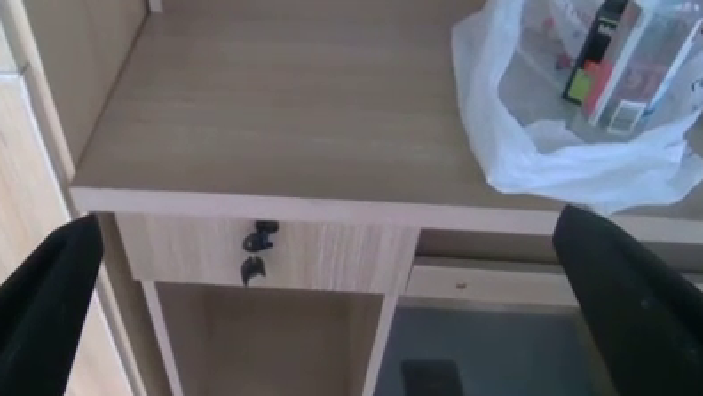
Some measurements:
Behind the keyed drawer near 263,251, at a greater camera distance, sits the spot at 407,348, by sixty-one centimetres.
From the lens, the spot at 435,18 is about seventy-five centimetres away.
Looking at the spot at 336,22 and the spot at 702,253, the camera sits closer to the spot at 702,253.
